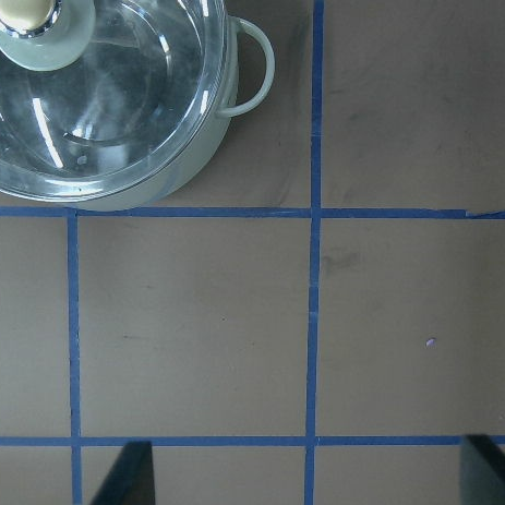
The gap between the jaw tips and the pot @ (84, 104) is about 12.9 inches.
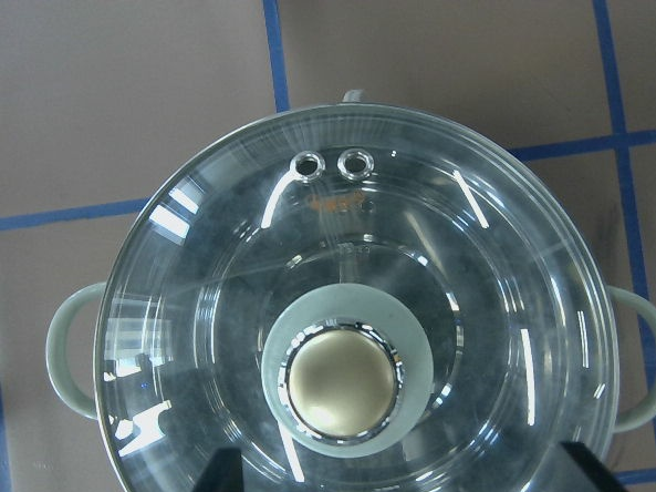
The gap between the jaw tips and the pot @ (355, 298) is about 2.5 inches.
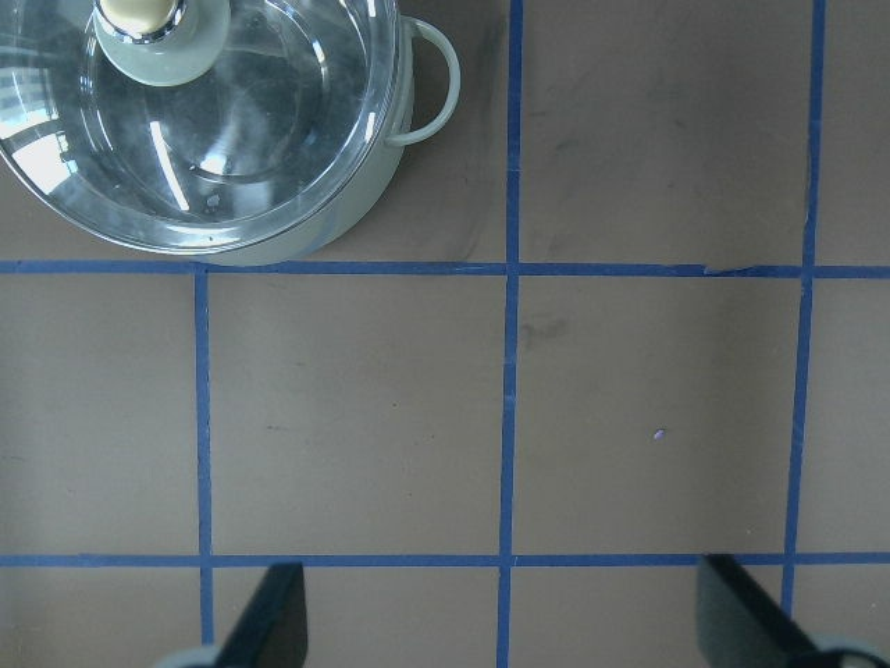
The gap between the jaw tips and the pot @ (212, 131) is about 13.5 inches.
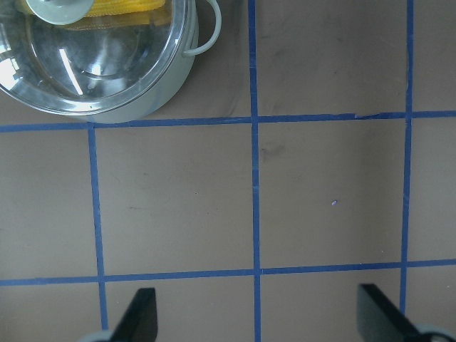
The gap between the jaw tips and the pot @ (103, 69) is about 14.8 inches.
